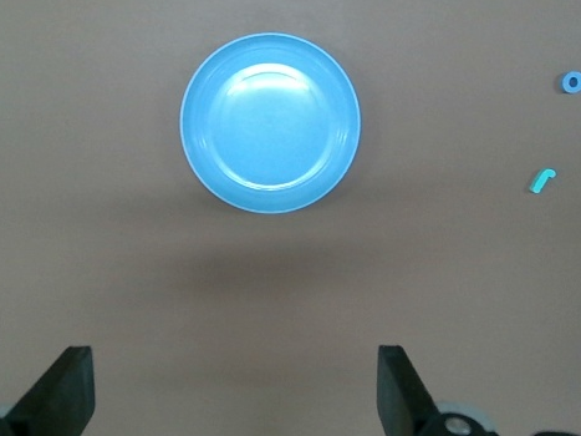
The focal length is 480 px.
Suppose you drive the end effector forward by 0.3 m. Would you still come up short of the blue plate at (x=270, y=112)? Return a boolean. true
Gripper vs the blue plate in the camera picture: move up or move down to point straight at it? For the jaws to point directly at the blue plate, the camera frame direction is up.
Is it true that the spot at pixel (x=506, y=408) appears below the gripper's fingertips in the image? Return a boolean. True.
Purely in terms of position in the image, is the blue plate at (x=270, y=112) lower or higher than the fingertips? In the image, the blue plate at (x=270, y=112) appears higher than the fingertips.
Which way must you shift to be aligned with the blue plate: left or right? Relative to my fingers, the blue plate is on my right.
